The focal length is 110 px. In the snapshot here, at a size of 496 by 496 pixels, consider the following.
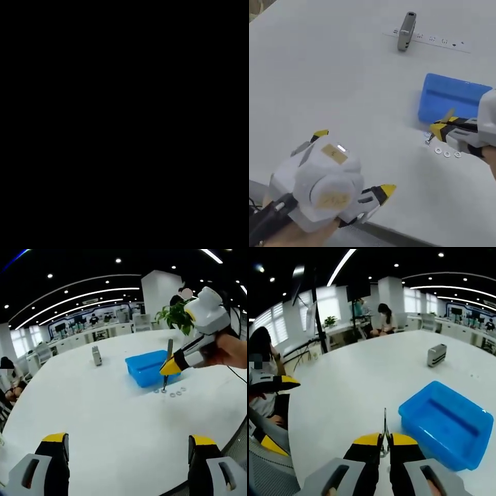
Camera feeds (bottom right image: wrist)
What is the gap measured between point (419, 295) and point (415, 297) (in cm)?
33.4

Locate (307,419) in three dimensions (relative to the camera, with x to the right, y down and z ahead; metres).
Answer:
(-0.174, 0.115, 0.227)

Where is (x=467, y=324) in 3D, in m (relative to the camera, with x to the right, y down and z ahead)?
(4.371, -2.474, 3.356)

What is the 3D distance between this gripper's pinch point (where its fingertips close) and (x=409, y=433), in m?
0.076

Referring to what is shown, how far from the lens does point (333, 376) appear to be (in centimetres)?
38.6

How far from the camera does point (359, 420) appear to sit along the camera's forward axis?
21.5cm

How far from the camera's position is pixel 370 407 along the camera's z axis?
244 mm

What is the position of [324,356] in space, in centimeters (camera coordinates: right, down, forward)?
(-28.7, -9.9, 60.1)

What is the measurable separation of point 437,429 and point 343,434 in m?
0.188

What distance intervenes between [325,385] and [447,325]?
8.691 feet

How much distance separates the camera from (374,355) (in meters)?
0.491

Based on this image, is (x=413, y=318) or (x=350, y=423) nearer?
(x=350, y=423)

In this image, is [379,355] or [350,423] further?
[379,355]

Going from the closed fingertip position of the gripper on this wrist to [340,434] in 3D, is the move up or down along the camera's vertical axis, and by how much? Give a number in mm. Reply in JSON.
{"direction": "down", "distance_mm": 51}

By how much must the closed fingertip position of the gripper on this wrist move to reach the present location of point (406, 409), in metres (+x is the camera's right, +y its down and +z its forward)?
(0.040, -0.008, 0.054)

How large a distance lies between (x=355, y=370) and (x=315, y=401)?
0.181m

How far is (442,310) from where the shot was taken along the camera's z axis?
16.218 ft

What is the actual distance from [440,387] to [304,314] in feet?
14.424

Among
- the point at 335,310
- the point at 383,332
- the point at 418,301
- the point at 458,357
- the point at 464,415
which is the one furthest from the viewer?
the point at 418,301

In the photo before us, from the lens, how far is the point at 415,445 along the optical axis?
0.223ft

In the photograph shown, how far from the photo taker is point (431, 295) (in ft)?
14.724

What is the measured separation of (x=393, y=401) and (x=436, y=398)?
102 millimetres

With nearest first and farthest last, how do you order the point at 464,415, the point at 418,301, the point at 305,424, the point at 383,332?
1. the point at 464,415
2. the point at 305,424
3. the point at 383,332
4. the point at 418,301

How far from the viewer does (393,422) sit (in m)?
0.199

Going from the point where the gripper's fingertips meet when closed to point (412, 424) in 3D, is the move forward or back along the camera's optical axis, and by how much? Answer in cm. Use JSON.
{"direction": "forward", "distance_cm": 2.0}

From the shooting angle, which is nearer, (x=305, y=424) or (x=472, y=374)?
(x=305, y=424)

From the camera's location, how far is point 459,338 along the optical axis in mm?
1730
